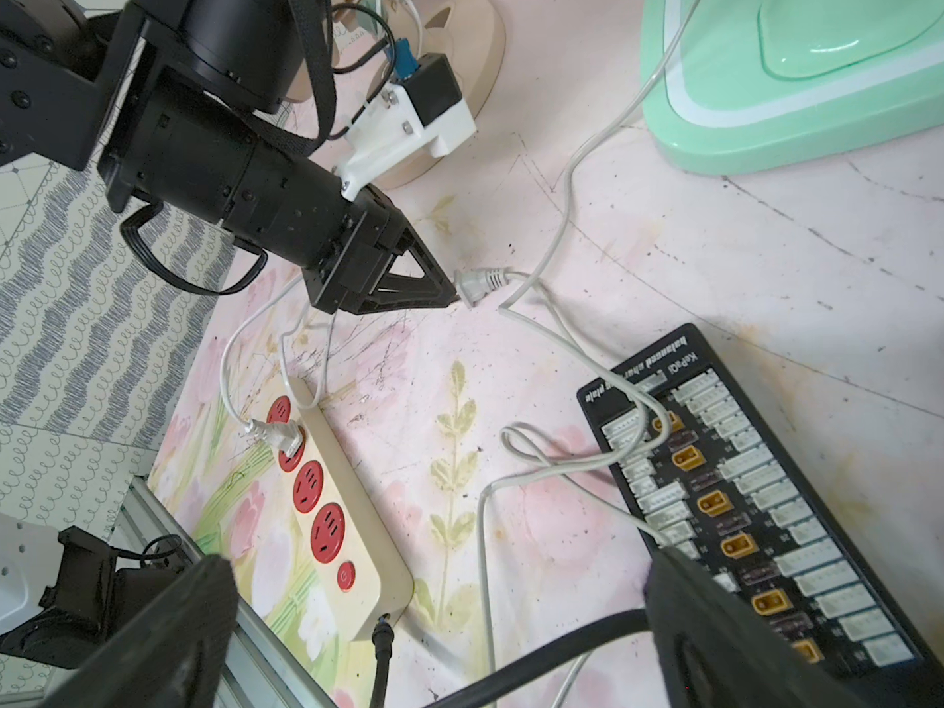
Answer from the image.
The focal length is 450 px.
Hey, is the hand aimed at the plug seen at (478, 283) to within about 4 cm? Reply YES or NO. NO
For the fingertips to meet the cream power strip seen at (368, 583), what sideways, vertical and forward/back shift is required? 4.4 cm left, 17.7 cm down and 11.9 cm forward
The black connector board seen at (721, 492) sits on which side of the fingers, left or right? right
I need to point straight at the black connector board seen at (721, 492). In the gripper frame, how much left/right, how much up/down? 11.7 cm right and 5.4 cm down
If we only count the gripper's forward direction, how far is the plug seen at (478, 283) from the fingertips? 26.0 cm
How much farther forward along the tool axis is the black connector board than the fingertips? 7.3 cm
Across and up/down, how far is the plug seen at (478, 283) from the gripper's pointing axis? 3.1 cm right and 4.3 cm down
